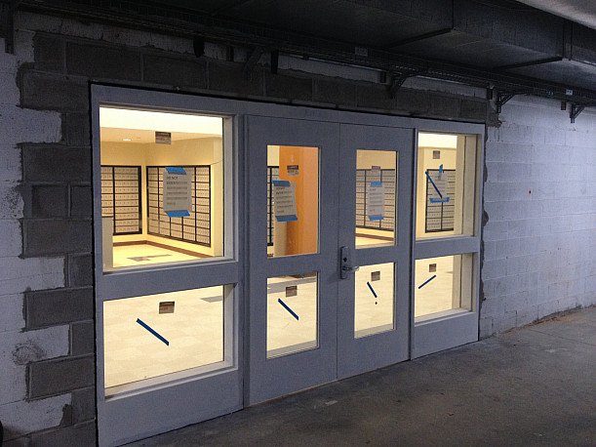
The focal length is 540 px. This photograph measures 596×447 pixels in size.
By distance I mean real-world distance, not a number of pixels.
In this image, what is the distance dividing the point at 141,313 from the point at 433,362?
8.56 ft

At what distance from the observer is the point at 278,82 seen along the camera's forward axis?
3773 mm

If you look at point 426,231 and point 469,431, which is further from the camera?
point 426,231

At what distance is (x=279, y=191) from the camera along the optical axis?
3.90 metres

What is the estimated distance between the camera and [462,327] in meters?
5.21

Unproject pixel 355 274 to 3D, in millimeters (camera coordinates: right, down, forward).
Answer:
(468, 416, 4395)

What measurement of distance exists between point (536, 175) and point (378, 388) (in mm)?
3099

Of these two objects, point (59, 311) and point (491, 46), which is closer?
point (59, 311)

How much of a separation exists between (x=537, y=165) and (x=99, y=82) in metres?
4.61

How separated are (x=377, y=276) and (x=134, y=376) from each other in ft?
6.81

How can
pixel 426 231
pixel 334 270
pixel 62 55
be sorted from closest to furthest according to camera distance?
pixel 62 55 < pixel 334 270 < pixel 426 231

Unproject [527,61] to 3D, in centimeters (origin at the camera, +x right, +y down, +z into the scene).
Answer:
(191, -135, 451)

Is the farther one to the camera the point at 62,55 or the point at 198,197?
the point at 198,197

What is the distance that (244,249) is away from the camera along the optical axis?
12.2 feet

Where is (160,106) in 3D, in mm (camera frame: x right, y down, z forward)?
(-834, -707, 3279)

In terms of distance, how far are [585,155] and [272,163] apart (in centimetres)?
446

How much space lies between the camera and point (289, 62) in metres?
3.82

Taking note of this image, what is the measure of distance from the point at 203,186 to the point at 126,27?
107 centimetres

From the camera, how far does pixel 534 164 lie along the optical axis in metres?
5.77

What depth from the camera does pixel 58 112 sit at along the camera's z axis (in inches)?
114

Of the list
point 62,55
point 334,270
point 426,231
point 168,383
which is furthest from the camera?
point 426,231

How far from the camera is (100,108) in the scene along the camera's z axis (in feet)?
10.5

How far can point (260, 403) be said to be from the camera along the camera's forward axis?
384 centimetres
